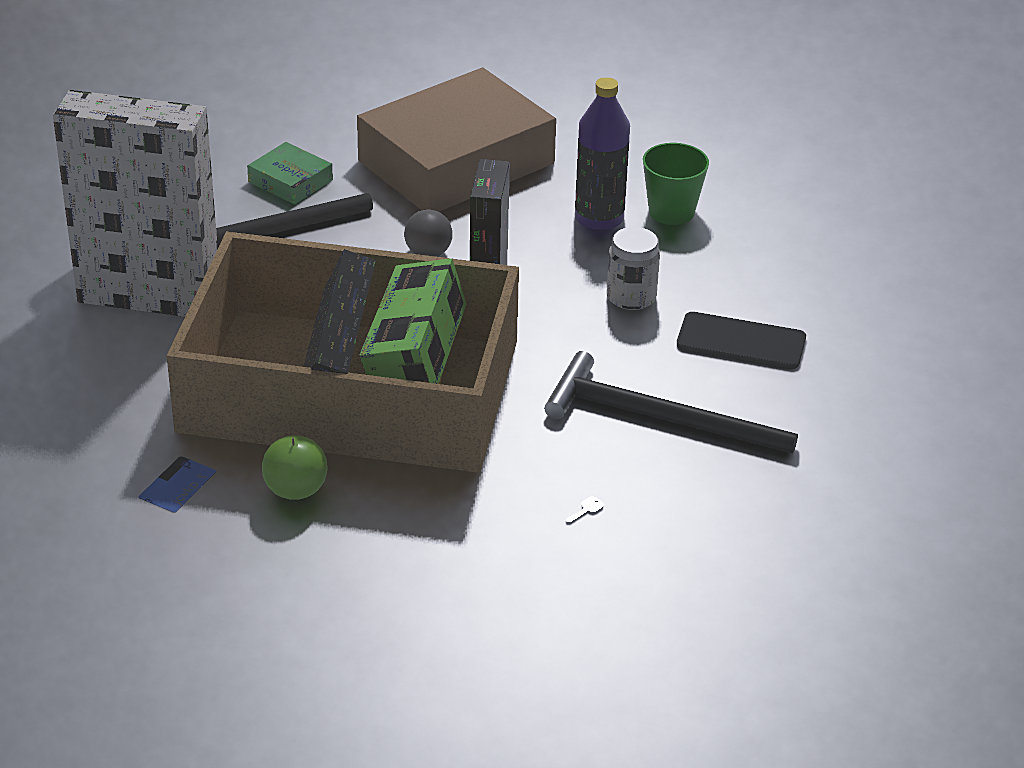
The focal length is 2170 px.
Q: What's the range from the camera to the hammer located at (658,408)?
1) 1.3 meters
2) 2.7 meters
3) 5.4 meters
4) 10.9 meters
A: 2
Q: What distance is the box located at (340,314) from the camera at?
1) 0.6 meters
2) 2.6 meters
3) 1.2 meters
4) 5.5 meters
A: 2
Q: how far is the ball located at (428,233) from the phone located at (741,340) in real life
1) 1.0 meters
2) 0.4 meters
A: 2
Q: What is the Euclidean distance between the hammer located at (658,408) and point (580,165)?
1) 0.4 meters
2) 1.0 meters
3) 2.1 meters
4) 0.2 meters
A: 1
